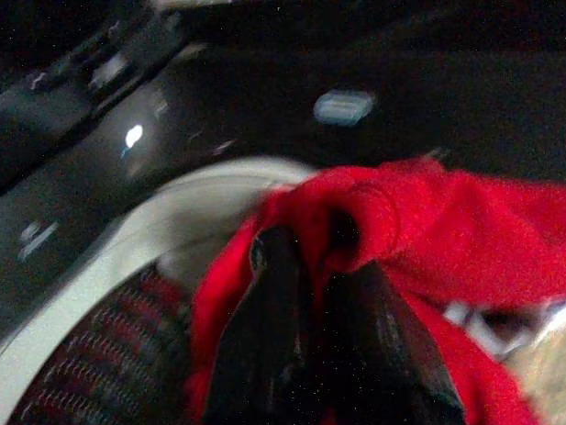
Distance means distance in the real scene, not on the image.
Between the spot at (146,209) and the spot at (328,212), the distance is 327 mm.
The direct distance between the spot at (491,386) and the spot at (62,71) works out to 397 mm.
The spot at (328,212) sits 80 mm from the camera.
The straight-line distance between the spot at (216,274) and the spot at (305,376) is 60 mm.
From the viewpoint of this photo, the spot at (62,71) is 341 mm away.
